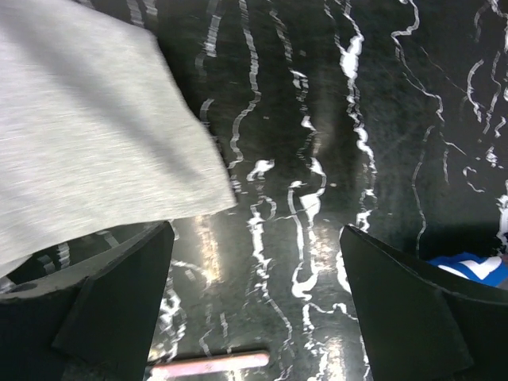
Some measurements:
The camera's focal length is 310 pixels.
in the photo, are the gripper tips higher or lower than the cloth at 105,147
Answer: lower
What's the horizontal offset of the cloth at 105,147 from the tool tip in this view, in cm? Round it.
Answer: 12 cm to the left
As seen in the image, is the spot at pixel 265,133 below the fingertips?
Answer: no
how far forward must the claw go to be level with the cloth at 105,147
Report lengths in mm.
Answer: 106 mm
